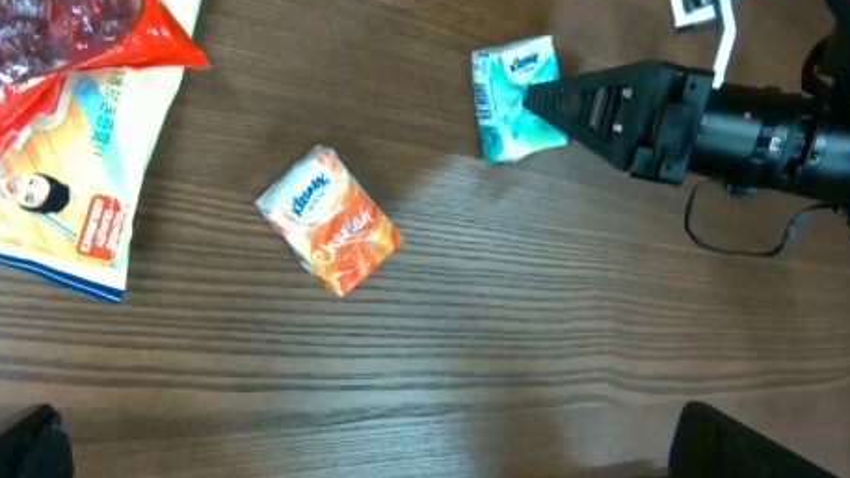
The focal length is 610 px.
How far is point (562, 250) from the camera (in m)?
0.457
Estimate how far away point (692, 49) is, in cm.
48.3
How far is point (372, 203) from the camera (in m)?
0.344
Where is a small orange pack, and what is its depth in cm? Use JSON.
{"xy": [318, 209], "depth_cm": 32.8}
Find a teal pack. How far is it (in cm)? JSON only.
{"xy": [512, 66], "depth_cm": 37.7}
